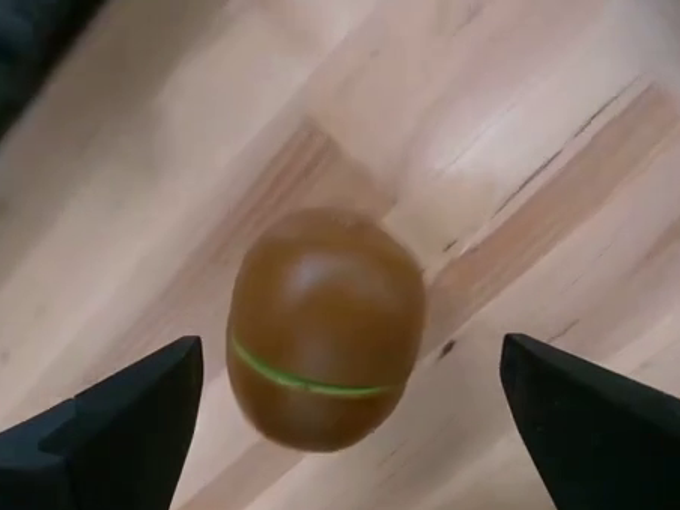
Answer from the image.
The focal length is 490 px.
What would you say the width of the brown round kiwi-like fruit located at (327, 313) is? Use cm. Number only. 4.8
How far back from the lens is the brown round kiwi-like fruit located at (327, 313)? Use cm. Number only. 11.2
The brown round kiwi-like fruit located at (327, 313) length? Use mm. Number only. 70
